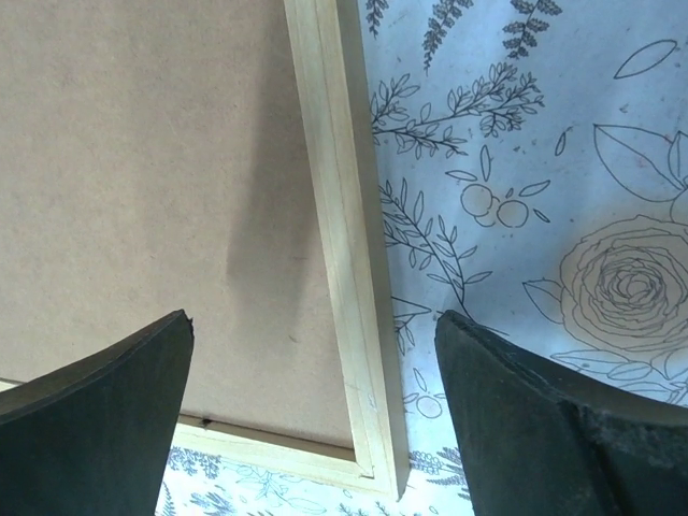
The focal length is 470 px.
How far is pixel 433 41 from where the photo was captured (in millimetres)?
127

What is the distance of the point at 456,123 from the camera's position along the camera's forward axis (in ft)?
0.433

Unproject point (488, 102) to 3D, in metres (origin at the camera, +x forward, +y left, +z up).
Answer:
(0.127, -0.038, 0.042)

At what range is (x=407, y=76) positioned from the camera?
0.133 m

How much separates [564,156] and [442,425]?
99 millimetres

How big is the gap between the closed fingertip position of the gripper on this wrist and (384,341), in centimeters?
2.6

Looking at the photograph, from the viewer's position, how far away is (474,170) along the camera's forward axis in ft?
0.440

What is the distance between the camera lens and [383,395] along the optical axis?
0.521ft

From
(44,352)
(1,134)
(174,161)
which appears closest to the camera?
(174,161)

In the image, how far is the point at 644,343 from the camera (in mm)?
132

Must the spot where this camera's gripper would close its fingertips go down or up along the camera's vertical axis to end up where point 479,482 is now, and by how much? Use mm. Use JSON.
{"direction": "down", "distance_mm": 33}

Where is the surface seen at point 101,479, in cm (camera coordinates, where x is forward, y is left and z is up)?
(8.4, 4.6, -4.2)

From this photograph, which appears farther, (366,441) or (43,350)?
(43,350)

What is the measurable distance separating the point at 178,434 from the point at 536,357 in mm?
174

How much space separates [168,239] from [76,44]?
7.7 cm

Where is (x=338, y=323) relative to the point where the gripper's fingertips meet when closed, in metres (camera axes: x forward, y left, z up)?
(0.008, -0.008, -0.002)

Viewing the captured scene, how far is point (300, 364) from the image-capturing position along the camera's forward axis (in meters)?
0.177

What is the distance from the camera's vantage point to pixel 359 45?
0.133m

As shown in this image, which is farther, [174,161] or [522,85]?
[174,161]

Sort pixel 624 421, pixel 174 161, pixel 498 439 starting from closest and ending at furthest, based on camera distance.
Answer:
pixel 624 421
pixel 498 439
pixel 174 161

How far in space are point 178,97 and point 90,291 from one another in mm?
110

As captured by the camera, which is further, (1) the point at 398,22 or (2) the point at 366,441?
(2) the point at 366,441

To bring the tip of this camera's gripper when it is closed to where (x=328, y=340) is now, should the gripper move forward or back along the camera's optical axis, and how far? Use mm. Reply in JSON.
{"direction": "forward", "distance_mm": 19}

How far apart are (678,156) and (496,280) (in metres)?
0.054

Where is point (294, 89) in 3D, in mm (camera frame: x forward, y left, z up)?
(138, 15, 50)

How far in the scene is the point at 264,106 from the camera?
0.144 meters

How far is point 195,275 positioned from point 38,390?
10.3 cm
